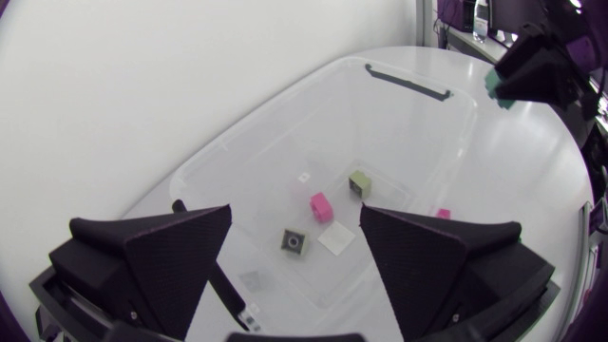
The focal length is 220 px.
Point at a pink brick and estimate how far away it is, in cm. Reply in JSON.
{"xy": [319, 205], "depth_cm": 29.2}
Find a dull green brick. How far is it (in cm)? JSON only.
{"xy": [294, 241], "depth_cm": 27.7}
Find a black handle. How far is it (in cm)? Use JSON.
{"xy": [406, 83], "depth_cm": 23.5}
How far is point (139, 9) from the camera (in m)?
0.26
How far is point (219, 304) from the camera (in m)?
0.24
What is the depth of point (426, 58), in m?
0.60
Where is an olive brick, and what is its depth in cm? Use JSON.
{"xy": [359, 183], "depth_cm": 30.3}
